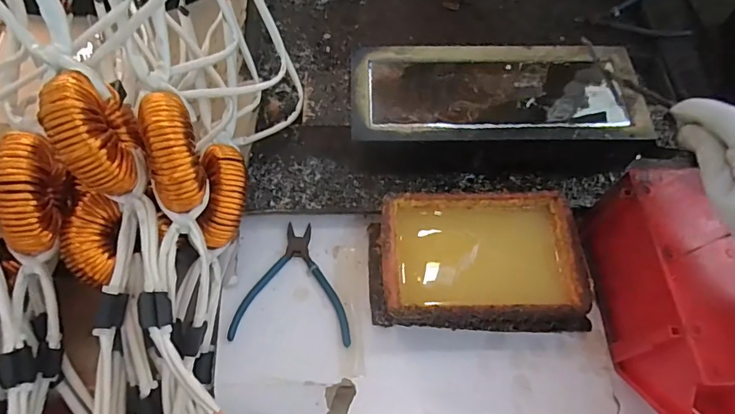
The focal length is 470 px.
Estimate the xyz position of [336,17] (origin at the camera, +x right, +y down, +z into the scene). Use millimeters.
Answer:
(-48, -292, 727)

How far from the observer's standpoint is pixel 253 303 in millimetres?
517

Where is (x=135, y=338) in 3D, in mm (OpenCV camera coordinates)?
(-226, 128, 461)

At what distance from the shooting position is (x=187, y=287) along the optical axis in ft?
1.679

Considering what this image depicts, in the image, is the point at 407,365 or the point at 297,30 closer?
the point at 407,365

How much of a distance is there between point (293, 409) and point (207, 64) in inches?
14.60

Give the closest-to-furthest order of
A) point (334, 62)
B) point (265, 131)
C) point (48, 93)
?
point (48, 93) → point (265, 131) → point (334, 62)

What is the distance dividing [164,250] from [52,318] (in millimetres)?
146

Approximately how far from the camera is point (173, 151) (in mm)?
421

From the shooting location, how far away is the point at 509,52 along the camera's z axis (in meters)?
0.582

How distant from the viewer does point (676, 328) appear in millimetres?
404

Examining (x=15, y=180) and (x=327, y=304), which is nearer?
(x=15, y=180)

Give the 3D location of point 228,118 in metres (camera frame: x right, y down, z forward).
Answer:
(-0.152, -0.097, 0.519)

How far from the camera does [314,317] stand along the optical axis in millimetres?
514

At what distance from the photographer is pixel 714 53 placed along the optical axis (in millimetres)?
707

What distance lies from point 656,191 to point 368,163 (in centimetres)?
31.3

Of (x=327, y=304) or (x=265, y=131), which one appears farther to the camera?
(x=265, y=131)

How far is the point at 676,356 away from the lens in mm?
405

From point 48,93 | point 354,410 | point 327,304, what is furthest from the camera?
point 327,304

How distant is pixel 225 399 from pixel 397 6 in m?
0.601

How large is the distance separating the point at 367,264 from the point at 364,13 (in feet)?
1.353

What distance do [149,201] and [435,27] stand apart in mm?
482

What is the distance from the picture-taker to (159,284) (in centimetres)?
44.1
